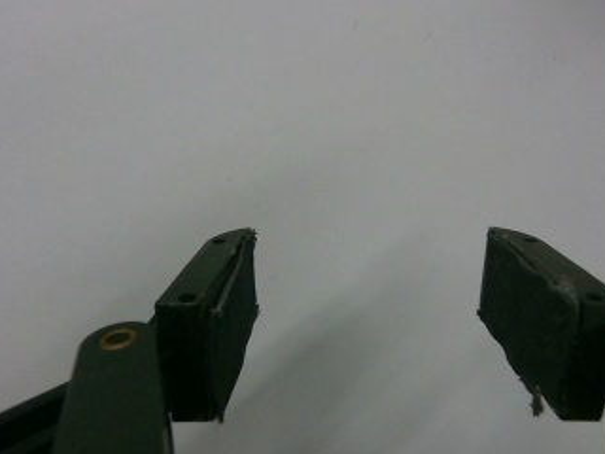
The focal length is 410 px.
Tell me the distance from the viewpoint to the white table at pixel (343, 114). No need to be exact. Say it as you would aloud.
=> two hundred four millimetres
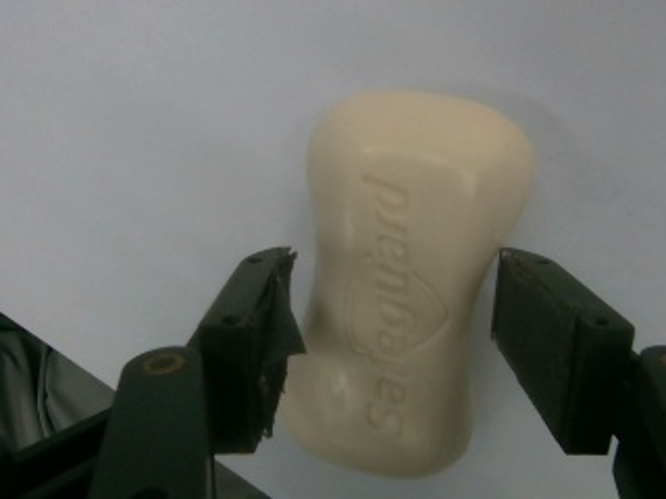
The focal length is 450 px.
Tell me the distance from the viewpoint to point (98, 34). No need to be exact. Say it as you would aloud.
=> one hundred thirty-eight millimetres
